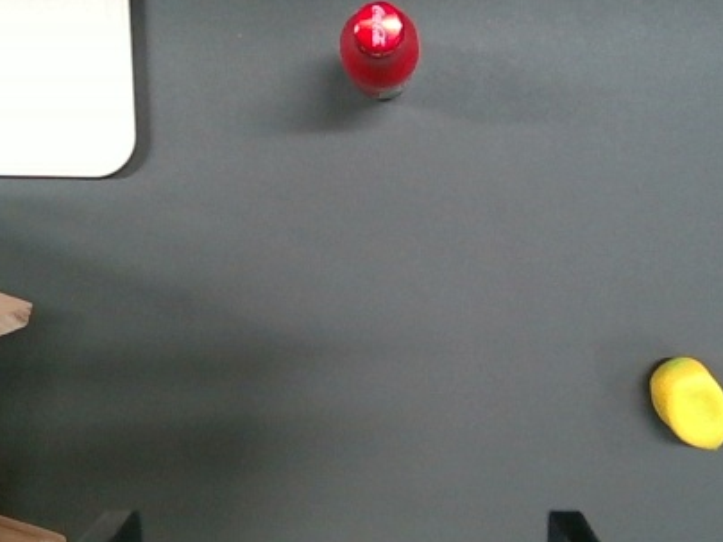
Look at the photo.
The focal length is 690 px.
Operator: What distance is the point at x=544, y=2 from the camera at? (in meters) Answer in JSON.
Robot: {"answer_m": 0.543}
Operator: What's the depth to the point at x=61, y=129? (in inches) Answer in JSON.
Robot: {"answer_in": 22.4}
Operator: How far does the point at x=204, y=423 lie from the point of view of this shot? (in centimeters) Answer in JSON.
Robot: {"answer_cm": 61.1}
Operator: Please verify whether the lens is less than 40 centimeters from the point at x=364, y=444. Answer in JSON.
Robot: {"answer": false}
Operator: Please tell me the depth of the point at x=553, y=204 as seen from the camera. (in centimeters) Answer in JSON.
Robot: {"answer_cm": 57.0}
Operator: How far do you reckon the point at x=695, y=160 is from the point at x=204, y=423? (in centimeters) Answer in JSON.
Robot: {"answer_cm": 47.4}
